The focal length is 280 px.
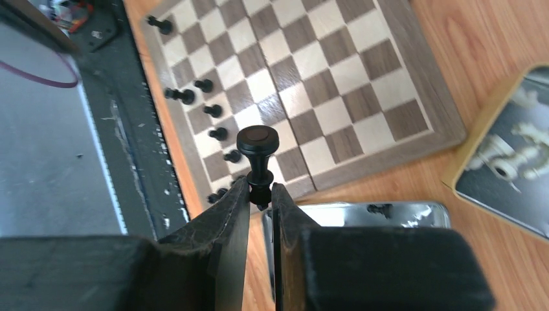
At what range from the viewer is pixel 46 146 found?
0.486 metres

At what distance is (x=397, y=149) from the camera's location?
0.846ft

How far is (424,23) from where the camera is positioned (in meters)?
0.265

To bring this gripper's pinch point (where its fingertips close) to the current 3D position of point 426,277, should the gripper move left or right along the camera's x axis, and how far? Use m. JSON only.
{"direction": "right", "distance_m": 0.023}

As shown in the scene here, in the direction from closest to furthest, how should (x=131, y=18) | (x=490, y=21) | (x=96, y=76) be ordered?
(x=490, y=21) → (x=131, y=18) → (x=96, y=76)

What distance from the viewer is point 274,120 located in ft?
0.987

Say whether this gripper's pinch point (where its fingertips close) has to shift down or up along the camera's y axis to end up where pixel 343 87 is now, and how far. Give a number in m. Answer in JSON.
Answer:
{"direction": "up", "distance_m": 0.084}

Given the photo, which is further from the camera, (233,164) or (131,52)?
(131,52)

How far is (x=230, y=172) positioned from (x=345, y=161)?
13.2 cm

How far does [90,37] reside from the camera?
0.425 metres

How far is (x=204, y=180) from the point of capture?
340 millimetres

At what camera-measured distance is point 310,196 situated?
1.035 ft

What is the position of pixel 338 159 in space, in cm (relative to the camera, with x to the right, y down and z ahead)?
(6.7, 0.5, 27.8)

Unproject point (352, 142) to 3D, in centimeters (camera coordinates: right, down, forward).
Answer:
(7.9, -1.1, 27.2)

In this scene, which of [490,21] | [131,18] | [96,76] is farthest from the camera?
[96,76]

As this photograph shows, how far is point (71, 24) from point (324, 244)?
56.1cm

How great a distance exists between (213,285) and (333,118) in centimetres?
24.0

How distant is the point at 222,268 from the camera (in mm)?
67

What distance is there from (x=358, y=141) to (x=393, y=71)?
7.1cm

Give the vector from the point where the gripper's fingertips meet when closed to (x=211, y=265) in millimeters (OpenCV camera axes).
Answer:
(-6, 5, -93)

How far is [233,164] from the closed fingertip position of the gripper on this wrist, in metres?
0.179

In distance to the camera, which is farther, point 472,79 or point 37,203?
point 37,203

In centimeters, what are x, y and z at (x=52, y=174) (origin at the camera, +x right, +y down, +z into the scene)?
(-38.4, 3.6, 48.3)

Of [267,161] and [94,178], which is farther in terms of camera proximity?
[94,178]

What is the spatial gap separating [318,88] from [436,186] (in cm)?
15.1

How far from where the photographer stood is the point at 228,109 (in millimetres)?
321

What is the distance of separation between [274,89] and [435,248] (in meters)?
0.279
